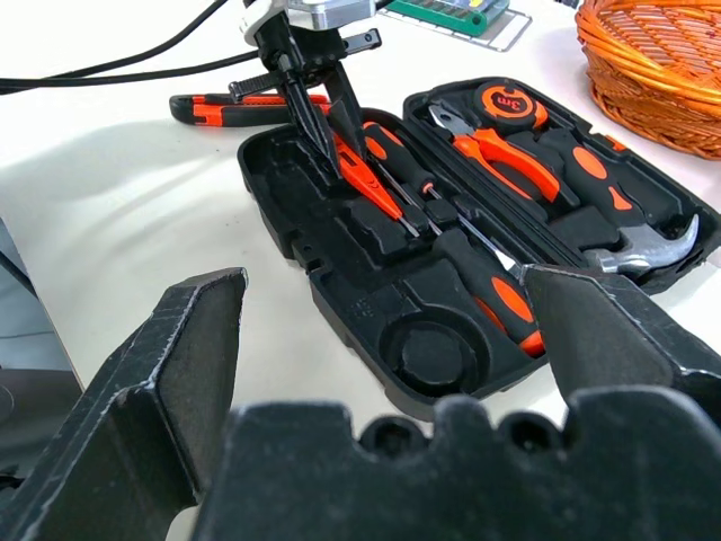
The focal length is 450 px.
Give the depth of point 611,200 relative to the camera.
roughly 12.3 inches
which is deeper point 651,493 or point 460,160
point 460,160
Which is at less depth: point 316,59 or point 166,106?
point 316,59
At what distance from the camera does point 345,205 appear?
roughly 11.8 inches
